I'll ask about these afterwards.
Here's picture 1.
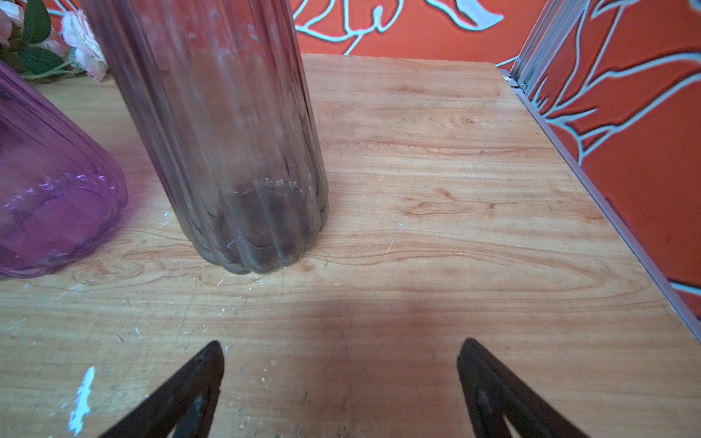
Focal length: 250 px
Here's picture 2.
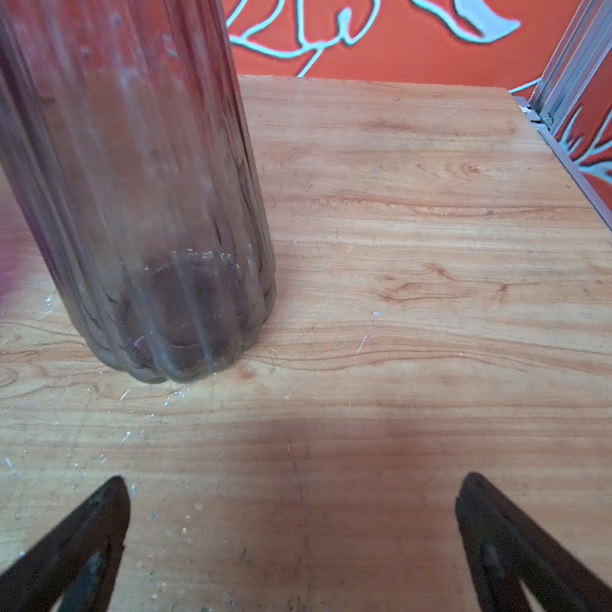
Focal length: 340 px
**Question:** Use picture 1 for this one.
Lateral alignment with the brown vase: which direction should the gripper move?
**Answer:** Left

